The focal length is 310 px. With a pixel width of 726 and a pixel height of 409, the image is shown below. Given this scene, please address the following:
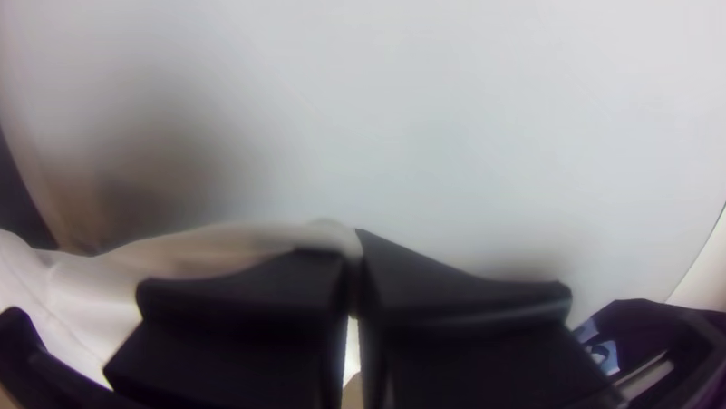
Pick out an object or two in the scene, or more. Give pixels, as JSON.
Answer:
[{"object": "shirt", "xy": [74, 294]}]

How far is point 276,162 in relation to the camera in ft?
0.821

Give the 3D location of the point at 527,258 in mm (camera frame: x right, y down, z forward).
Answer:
(199, 71, 339)

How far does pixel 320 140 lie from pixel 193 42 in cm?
13.1

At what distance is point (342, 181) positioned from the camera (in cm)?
26.3

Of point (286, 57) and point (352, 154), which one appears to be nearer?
point (286, 57)

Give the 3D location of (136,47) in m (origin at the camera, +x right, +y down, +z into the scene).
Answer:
(-0.192, -0.123, 0.184)

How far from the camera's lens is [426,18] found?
195mm

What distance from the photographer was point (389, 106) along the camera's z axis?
230mm

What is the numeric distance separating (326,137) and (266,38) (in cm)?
9.1

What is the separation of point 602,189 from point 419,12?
0.298m

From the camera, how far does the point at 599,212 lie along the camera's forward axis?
31.4cm

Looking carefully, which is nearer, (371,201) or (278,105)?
(278,105)

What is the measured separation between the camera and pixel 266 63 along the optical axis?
20.6cm

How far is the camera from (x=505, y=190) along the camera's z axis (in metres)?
0.280

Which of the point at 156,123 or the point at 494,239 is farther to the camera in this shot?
the point at 494,239

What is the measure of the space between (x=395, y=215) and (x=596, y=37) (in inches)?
10.29

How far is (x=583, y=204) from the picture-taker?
0.303 m
